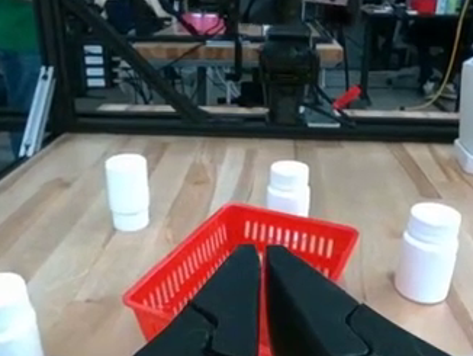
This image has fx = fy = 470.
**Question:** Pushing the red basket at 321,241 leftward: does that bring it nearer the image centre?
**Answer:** Yes.

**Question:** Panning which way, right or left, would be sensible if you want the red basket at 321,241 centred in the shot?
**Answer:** Right.

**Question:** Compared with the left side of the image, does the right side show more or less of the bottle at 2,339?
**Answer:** Less.

